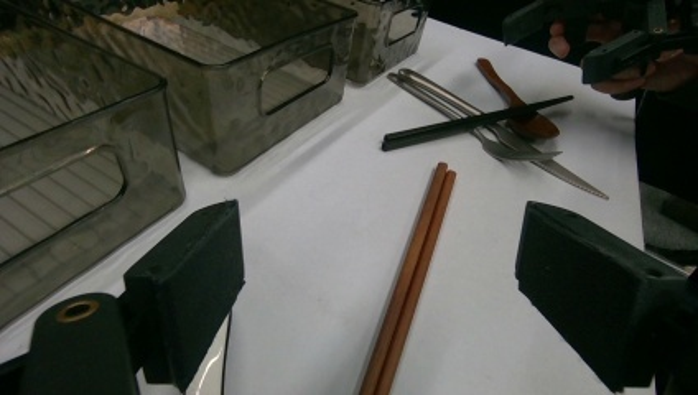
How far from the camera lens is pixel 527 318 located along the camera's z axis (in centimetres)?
19.6

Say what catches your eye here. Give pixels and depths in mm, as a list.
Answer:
- brown chopsticks [412, 272]: 200 mm

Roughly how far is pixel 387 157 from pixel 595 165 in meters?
0.195

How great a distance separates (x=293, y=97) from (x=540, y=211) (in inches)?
8.12

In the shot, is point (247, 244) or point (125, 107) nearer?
point (125, 107)

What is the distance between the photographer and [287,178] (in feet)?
0.800

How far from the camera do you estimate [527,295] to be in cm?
9.3

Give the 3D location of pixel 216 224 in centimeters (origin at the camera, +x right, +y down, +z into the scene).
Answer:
(-3.1, 0.6, 8.3)

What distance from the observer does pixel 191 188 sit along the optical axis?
0.733ft

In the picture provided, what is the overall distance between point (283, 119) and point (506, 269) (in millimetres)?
179

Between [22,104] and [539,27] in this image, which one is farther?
[539,27]

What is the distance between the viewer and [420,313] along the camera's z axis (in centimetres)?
18.8

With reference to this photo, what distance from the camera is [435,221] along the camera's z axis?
23.2 cm

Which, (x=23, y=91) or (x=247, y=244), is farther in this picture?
(x=23, y=91)

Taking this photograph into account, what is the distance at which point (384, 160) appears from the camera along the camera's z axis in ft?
0.903

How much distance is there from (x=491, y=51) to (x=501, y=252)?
1.171 ft

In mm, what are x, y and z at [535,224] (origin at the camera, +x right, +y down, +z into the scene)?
(46, 7, 88)

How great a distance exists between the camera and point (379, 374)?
0.159m
